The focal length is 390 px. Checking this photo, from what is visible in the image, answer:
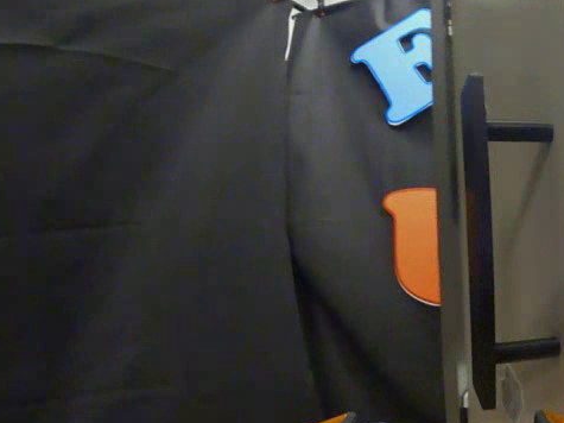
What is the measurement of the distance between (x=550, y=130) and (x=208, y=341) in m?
0.825

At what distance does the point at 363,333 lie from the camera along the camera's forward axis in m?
0.993

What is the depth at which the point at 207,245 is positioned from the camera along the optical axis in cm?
87.7

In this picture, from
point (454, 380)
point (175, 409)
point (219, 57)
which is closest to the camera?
point (454, 380)

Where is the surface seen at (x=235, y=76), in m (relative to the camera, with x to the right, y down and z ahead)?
(-0.164, -0.414, 1.013)

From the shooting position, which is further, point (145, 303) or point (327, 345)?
point (327, 345)

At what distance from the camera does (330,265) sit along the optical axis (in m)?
1.047

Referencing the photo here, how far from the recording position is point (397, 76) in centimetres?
107.8

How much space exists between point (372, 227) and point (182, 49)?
2.502ft

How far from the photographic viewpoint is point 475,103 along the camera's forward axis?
0.148m

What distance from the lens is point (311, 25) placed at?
127.5 cm

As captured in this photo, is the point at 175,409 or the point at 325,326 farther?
the point at 325,326

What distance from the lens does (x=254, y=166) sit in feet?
3.363

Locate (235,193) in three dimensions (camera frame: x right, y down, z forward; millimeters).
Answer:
(-120, -53, 965)

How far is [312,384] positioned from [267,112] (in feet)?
2.883

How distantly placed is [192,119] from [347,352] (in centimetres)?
81.7

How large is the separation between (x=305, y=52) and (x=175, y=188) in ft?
2.421

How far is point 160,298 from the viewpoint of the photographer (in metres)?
0.768

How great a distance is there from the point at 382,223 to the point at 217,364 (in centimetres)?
60.0

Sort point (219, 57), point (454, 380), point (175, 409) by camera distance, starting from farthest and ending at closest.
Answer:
point (219, 57) → point (175, 409) → point (454, 380)

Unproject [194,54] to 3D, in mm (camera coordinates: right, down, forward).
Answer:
(-276, -448, 907)

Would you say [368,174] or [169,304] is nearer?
[169,304]

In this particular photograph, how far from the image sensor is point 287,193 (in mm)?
1123
